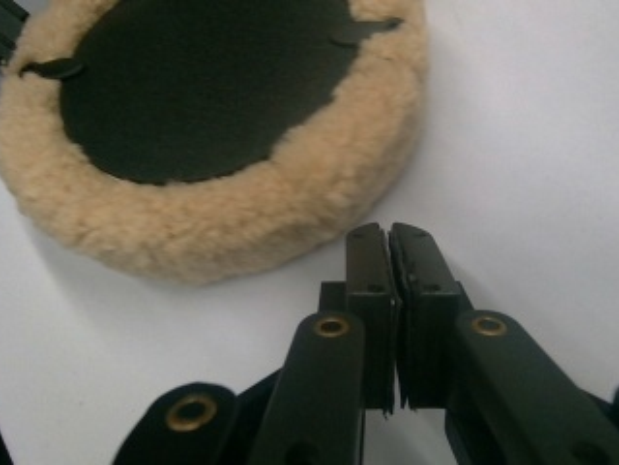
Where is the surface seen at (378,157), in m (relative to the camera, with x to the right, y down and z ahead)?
(0.019, -0.020, 0.112)

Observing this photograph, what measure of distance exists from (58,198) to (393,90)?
0.094 meters

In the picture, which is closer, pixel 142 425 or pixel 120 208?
pixel 142 425

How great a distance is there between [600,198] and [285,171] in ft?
0.290

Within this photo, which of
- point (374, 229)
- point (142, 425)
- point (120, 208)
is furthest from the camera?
point (120, 208)

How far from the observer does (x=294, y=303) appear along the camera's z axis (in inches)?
4.59

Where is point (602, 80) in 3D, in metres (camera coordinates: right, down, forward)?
(0.094, -0.049, 0.126)

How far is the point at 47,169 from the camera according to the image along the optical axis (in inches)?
4.58

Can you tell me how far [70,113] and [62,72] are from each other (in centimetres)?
1.4

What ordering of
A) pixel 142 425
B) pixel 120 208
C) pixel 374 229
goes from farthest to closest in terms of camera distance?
pixel 120 208
pixel 374 229
pixel 142 425

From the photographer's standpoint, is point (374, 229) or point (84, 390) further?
point (84, 390)

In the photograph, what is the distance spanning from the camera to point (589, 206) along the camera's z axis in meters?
0.111

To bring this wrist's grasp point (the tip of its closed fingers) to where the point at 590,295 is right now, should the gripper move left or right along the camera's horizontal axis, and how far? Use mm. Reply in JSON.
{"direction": "right", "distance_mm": 53}

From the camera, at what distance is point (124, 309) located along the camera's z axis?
126 millimetres

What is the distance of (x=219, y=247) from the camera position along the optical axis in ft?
0.360

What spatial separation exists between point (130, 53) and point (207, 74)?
1.06 inches

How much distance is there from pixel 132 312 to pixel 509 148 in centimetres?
12.1

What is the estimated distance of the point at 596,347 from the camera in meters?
0.097

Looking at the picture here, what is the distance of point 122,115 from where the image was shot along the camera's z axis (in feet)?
0.361

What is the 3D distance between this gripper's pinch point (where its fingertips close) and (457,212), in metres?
0.027

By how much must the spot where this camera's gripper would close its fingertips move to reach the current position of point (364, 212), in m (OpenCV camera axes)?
(-0.004, -0.012, 0.006)

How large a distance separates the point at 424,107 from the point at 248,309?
0.275 ft

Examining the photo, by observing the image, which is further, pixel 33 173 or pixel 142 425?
pixel 33 173

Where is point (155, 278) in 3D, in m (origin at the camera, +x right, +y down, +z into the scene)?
(-0.042, 0.013, 0.121)

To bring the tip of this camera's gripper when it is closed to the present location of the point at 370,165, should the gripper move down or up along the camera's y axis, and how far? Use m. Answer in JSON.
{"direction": "up", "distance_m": 0.024}

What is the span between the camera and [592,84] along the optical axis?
0.126 meters

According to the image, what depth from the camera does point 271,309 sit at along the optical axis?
11.7 cm
